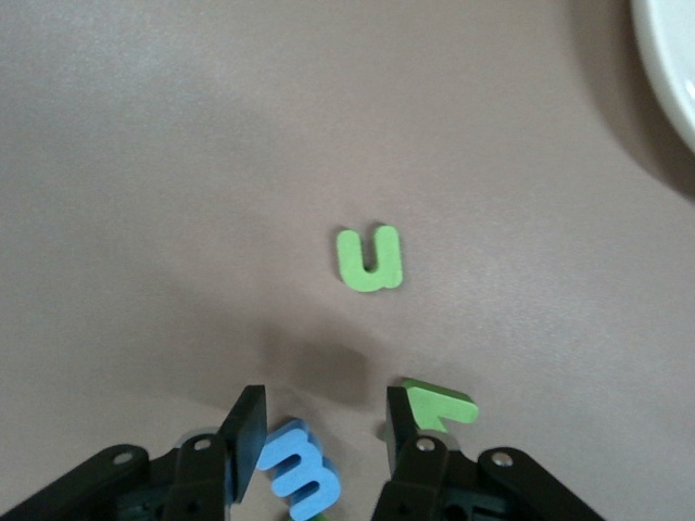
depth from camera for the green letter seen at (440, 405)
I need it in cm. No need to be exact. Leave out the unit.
17
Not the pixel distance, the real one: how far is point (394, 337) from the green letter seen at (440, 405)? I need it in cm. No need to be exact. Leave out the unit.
3
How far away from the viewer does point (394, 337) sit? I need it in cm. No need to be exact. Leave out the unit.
17
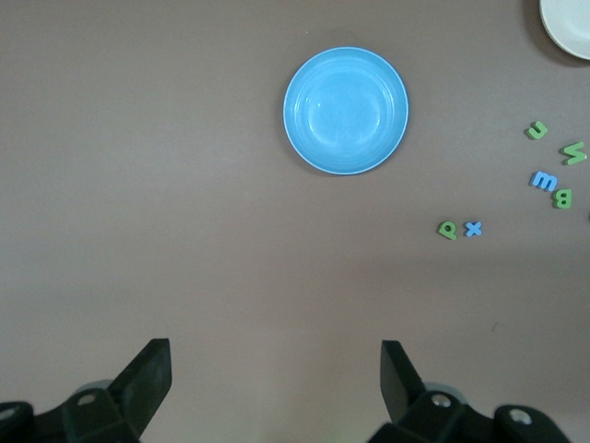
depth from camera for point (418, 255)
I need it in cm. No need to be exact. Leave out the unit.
62
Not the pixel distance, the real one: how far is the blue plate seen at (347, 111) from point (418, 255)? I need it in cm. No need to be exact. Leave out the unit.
27
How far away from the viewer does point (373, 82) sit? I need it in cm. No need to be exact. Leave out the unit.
58
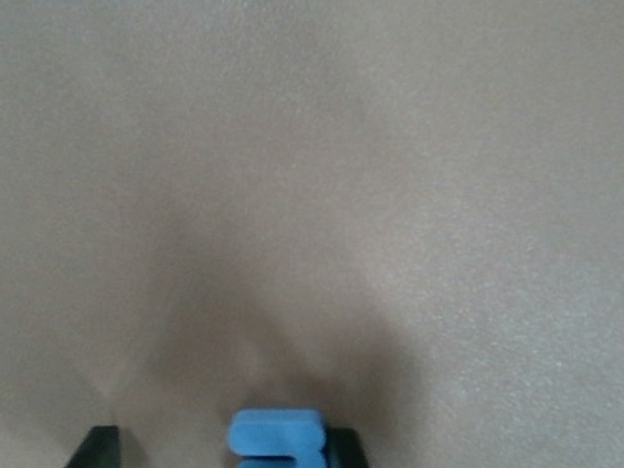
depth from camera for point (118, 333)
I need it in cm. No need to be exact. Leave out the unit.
15
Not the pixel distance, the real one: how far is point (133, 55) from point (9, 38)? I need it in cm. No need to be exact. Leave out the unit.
3
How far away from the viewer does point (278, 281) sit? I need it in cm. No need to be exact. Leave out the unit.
14
